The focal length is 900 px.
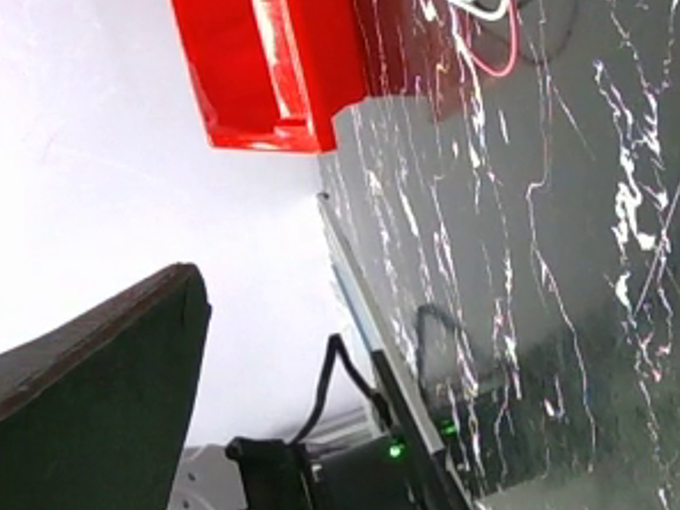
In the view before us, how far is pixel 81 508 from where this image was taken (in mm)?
110

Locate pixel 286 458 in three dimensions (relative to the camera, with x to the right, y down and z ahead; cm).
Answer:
(-3.3, 13.3, 62.6)

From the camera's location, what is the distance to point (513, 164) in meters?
0.246

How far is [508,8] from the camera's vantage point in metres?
0.211

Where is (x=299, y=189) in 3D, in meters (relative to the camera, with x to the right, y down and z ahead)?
(-0.035, -0.061, 0.843)

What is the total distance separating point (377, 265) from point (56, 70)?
327 mm

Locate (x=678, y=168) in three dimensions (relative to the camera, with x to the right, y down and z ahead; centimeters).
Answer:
(6.0, -1.5, 15.2)

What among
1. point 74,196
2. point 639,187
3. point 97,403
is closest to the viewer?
point 97,403

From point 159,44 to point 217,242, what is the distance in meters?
0.199

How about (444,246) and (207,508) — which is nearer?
(444,246)

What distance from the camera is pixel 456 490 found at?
538 mm

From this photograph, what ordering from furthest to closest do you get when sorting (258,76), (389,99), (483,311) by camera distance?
(258,76)
(389,99)
(483,311)

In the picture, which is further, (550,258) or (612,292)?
(550,258)

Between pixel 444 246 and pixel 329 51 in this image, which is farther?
pixel 329 51

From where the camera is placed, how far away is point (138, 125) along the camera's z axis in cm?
77.5

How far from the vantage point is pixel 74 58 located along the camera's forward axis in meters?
0.733

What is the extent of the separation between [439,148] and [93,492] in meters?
0.232

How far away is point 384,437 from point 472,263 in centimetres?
32.9

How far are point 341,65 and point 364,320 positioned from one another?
0.364 meters

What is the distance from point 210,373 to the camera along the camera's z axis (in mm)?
941

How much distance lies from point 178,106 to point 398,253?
13.79 inches

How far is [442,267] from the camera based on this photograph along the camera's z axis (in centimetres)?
38.6

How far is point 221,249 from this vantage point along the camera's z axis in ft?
2.830
